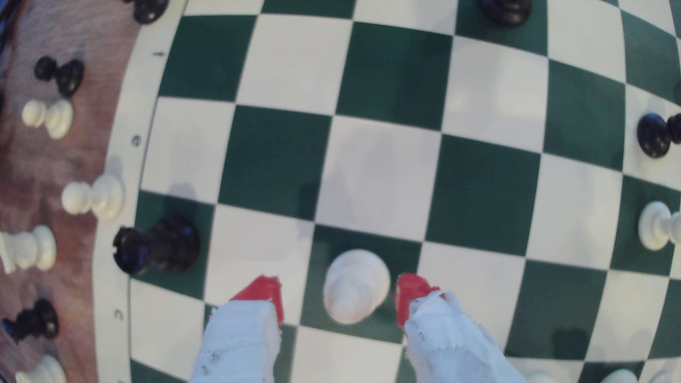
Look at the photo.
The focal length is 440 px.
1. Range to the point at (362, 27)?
5.8 inches
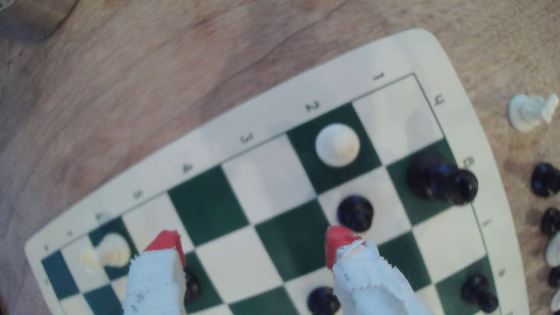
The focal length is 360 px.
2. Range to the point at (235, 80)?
7.3 inches
